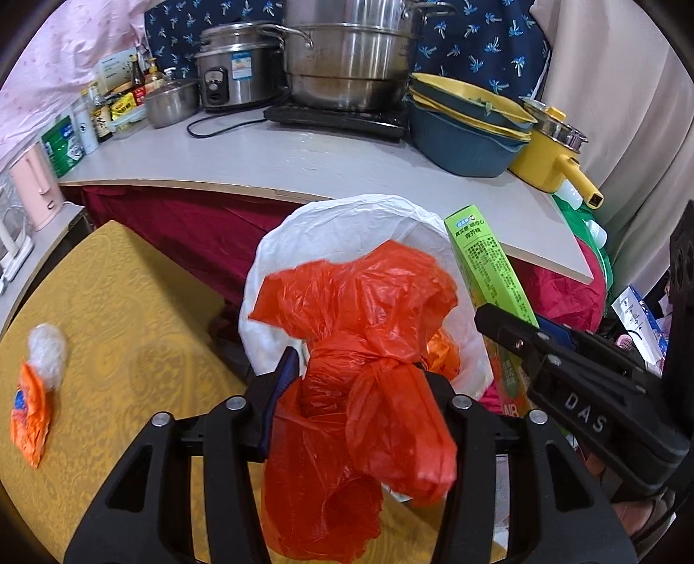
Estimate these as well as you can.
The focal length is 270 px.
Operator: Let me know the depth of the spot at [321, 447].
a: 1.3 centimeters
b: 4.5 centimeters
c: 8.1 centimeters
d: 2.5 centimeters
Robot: c
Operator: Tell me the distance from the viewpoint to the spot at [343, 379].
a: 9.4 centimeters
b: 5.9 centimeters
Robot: a
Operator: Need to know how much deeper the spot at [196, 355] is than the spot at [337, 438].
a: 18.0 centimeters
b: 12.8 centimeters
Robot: b
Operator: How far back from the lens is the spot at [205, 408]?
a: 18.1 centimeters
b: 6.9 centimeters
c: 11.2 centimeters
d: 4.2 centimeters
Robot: a
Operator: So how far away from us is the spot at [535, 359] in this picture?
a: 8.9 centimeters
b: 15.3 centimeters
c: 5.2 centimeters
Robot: a
